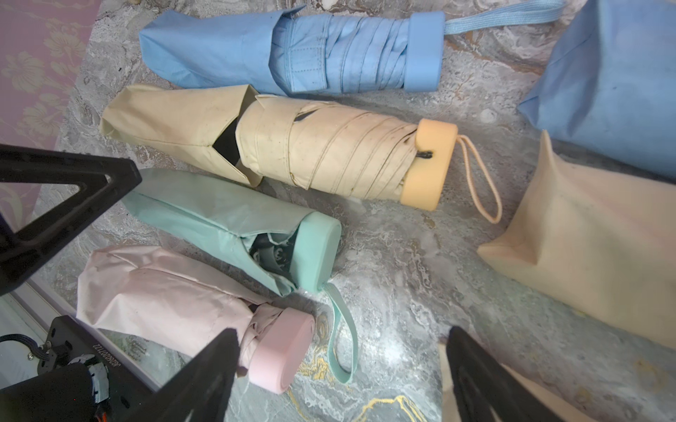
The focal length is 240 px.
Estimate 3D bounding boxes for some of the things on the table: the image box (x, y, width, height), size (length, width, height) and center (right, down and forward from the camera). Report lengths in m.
beige folding umbrella: [100, 84, 402, 139]; [0.338, 0.065, 0.053]; [-0.056, -0.053, 0.195] m

